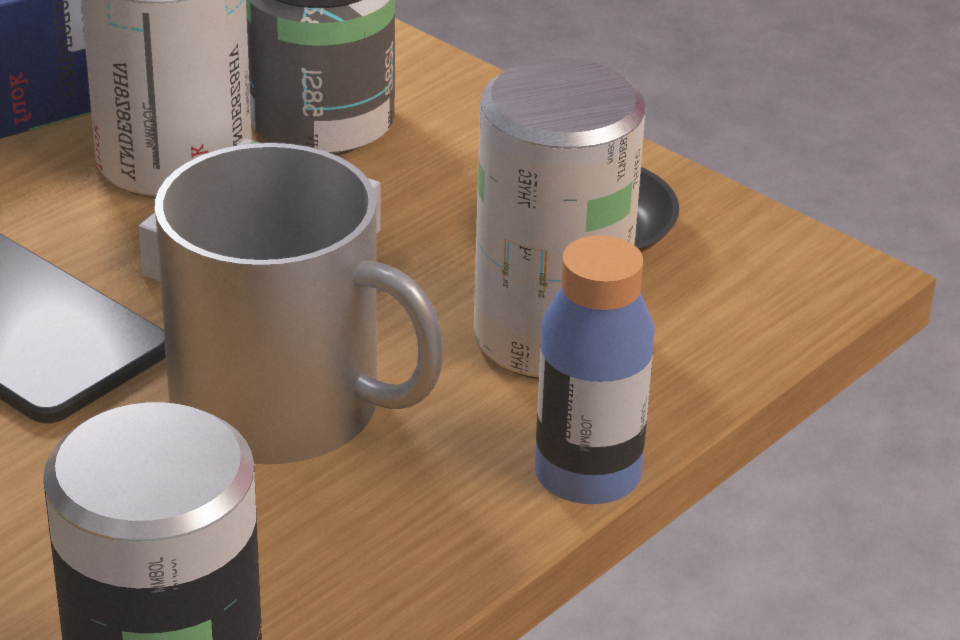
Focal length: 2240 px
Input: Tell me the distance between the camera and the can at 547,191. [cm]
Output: 88.3
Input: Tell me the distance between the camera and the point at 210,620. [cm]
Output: 71.2
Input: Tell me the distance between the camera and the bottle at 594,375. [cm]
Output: 84.2
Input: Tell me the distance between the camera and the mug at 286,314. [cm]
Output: 85.2
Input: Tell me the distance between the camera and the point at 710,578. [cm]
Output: 195.5
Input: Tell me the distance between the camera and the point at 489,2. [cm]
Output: 278.9
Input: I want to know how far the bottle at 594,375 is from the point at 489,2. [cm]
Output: 199.1
